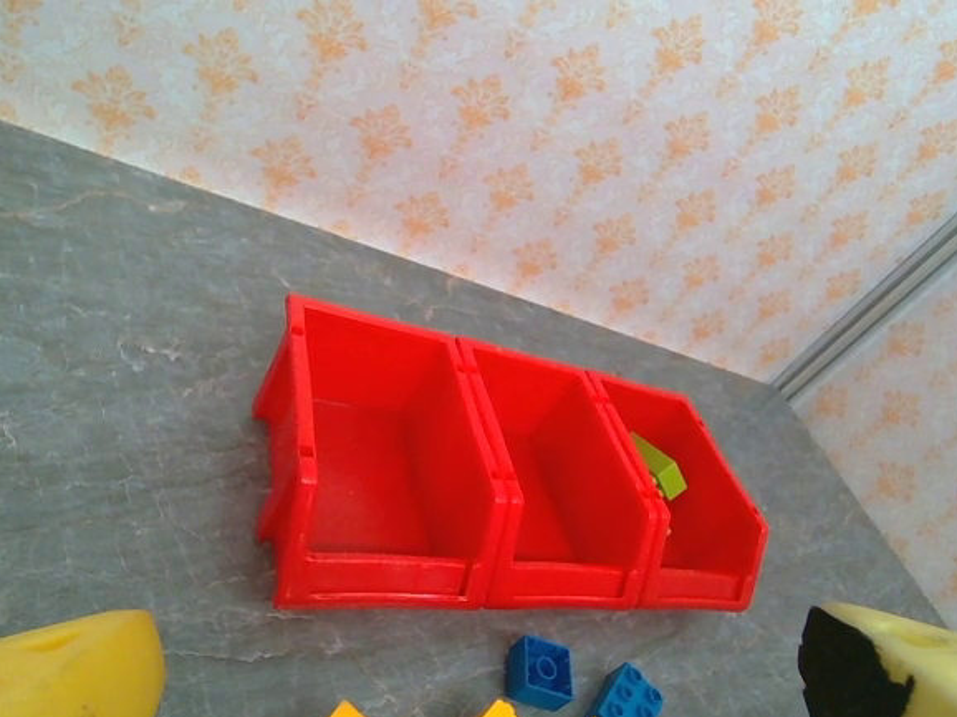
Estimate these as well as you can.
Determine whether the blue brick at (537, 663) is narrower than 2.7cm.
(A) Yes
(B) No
B

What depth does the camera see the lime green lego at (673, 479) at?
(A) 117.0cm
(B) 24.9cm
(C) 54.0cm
C

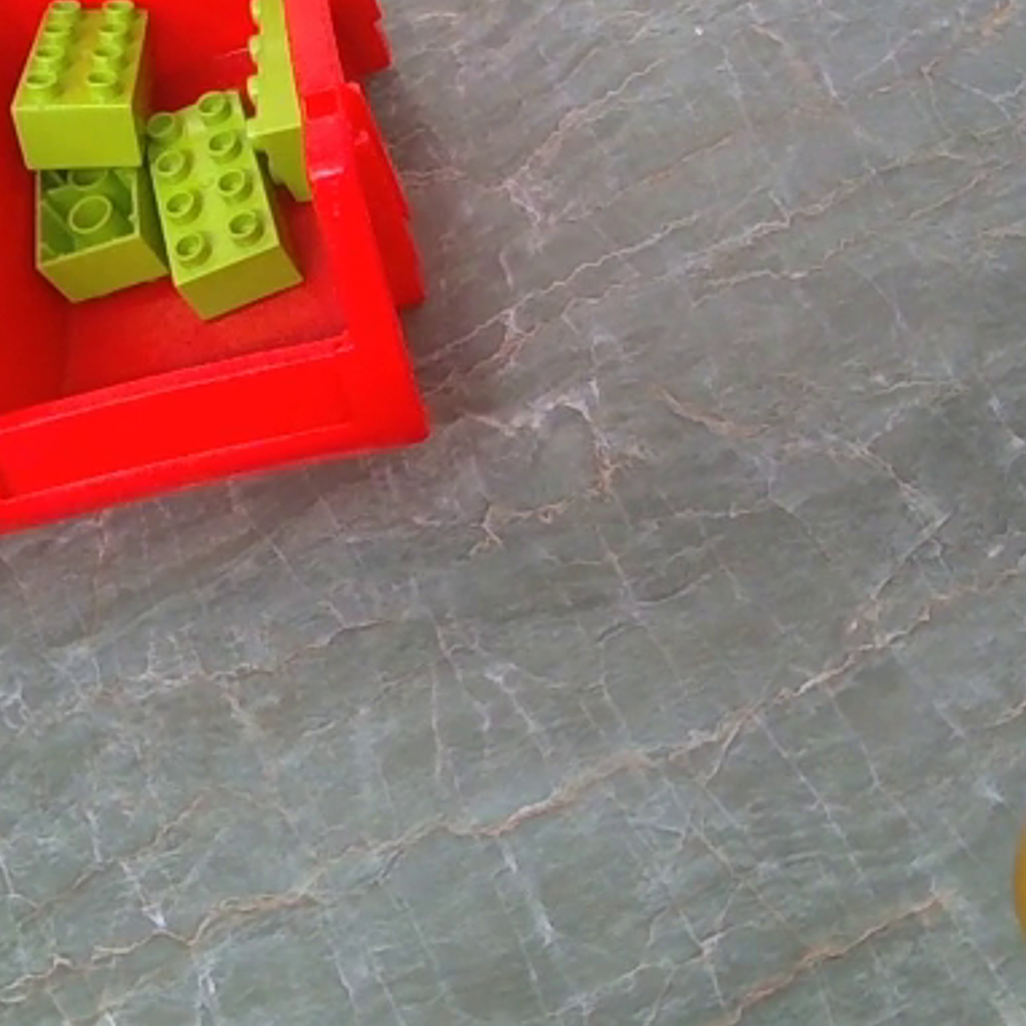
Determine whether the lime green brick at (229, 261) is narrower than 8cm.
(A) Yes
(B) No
A

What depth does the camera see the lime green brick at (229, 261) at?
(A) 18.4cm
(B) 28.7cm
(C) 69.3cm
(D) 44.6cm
B

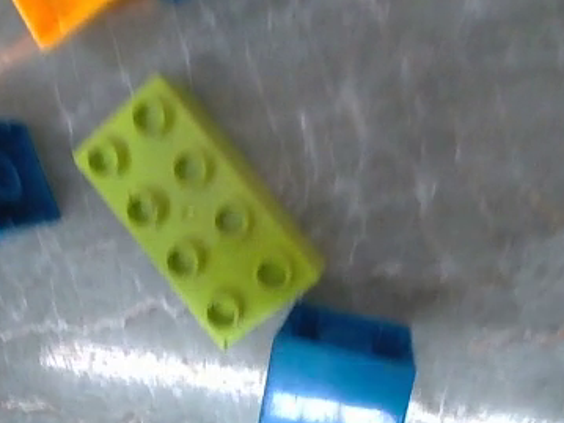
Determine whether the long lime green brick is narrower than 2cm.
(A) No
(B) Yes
A

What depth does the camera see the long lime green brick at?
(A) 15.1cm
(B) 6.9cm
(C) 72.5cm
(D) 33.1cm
A

